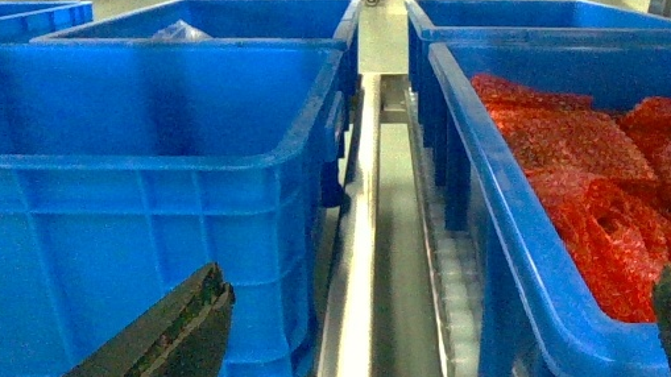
- How should I move, left or right, to get my gripper in line with the blue crate near <551, 323>?
- Right
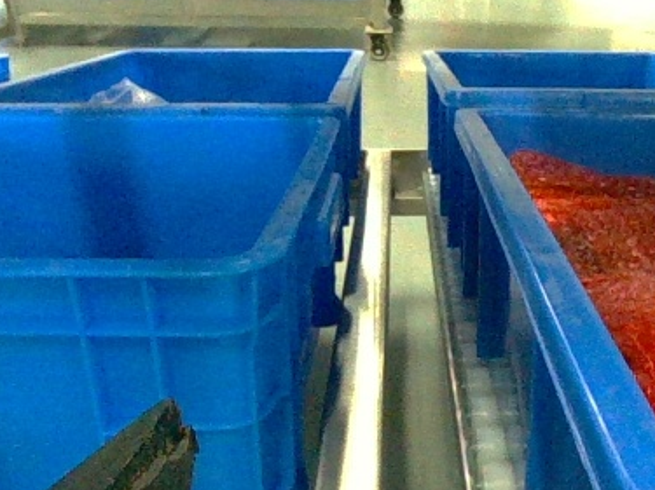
- How should I move, left or right, to get my gripper in line with the blue crate near <586, 450>?
- Right
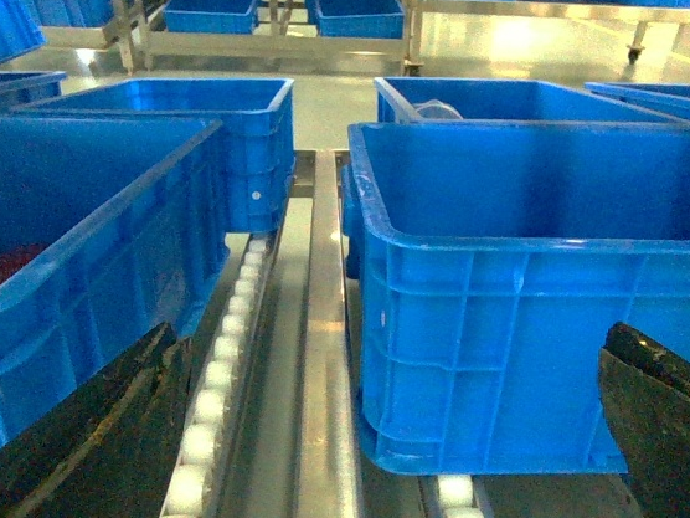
- How should I move, left or right, to get my gripper in line with the ribbed blue crate near <120, 195>?
- Left
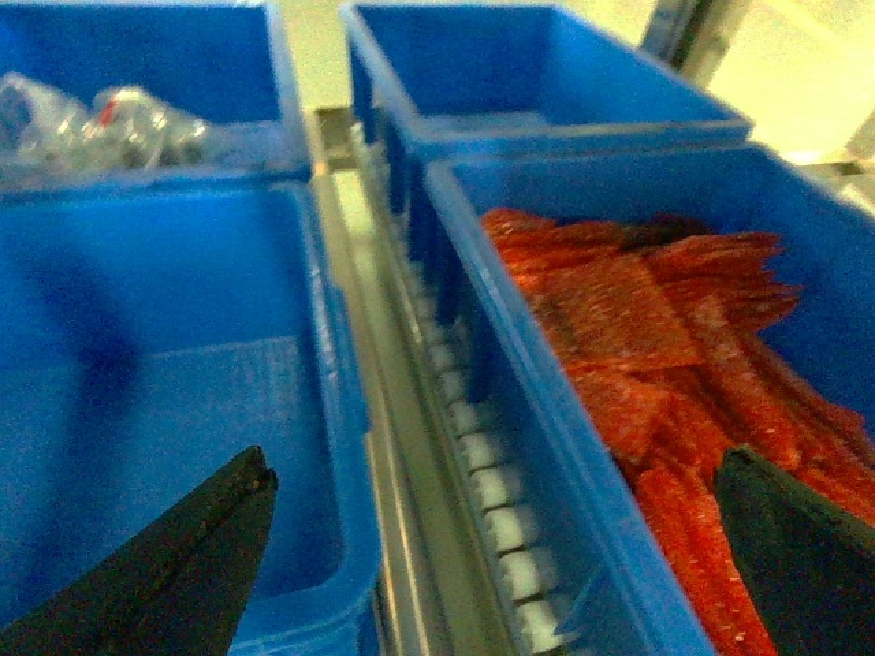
- How should I move, left or right, to get my gripper in line with the blue crate near <134, 431>?
- Left
